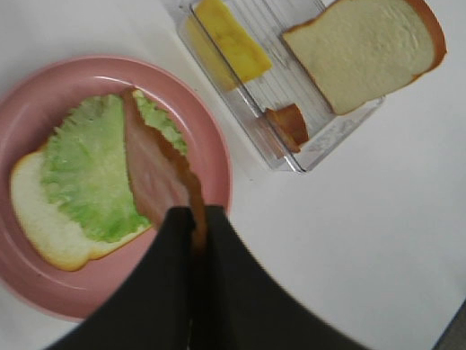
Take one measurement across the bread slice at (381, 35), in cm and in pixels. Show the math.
Actual size ≈ 13.2 cm
Edges: (312, 79), (427, 6)
Size in pixels = √((427 - 312)² + (79 - 6)²) = 136 px
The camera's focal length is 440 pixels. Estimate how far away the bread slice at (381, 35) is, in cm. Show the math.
Distance from the camera = focal length · actual size / size in pixels = 440 · 13.2 / 136 = 42.7 cm
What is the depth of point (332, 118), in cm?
47.5
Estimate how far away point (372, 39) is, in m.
0.40
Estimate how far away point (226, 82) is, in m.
0.41
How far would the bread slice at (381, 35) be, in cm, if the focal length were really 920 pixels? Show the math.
Distance from the camera = focal length · actual size / size in pixels = 920 · 13.2 / 136 = 89.3 cm
